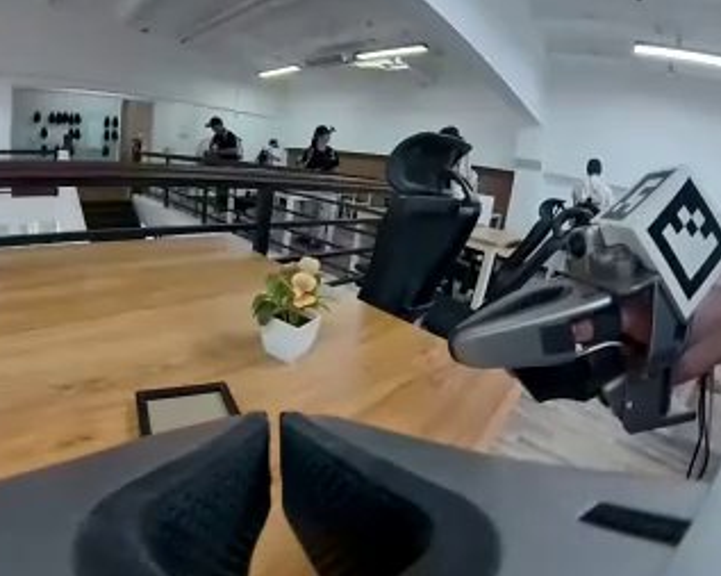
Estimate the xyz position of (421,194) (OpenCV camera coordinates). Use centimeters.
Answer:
(16.9, -24.4, 91.0)

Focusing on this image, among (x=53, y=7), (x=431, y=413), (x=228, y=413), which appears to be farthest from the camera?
(x=53, y=7)

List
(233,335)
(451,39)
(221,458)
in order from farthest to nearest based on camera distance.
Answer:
(451,39), (233,335), (221,458)

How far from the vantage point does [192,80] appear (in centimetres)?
474.6

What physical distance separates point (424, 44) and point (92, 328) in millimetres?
5567

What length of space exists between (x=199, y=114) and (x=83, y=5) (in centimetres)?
264.4

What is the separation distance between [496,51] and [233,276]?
336.1 centimetres

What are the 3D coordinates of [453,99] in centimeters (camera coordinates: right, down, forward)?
(159.8, -292.3, 506.9)

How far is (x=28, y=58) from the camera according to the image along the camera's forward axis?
110.89 inches

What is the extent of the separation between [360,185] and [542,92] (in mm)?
4296

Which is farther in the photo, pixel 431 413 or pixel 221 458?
pixel 431 413

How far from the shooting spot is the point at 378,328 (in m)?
0.686

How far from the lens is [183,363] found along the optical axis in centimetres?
42.8

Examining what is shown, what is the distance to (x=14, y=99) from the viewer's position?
301.8 cm

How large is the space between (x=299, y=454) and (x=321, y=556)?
0.032 m

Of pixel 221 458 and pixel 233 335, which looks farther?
pixel 233 335

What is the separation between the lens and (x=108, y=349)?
396 mm

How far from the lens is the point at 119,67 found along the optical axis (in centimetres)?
393.7

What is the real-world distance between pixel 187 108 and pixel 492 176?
5.102m

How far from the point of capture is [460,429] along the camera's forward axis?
449 mm

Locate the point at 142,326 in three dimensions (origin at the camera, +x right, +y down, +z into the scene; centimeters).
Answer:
(-34.4, 7.1, 47.6)

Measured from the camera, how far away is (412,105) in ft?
17.379
